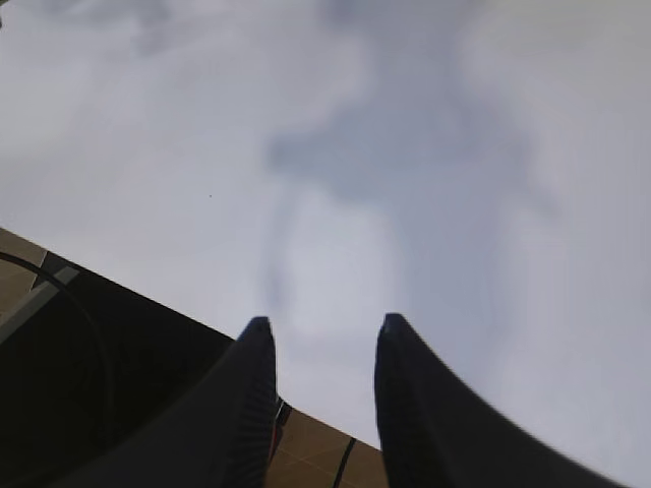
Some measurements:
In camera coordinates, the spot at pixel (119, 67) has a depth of 338 millimetres.
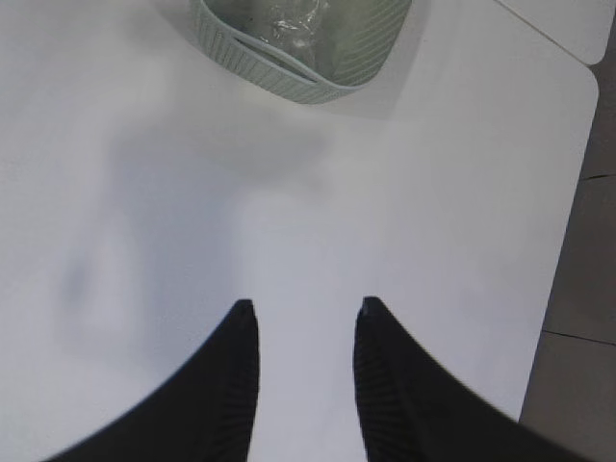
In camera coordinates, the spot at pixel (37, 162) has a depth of 346 millimetres.
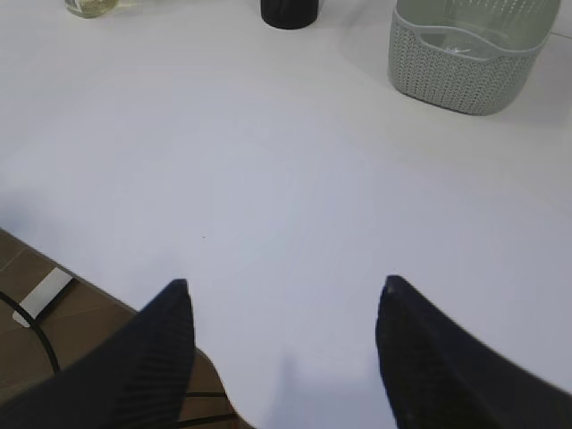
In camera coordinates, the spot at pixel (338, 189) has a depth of 422 millimetres.
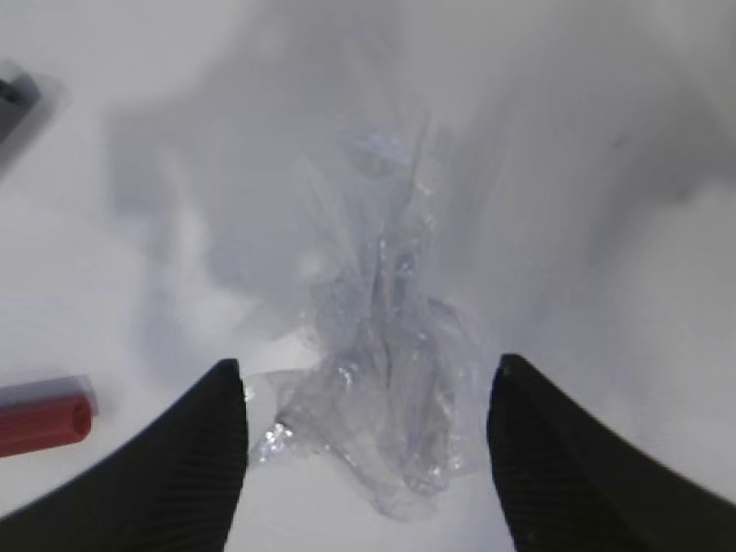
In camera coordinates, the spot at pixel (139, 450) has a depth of 83 millimetres.
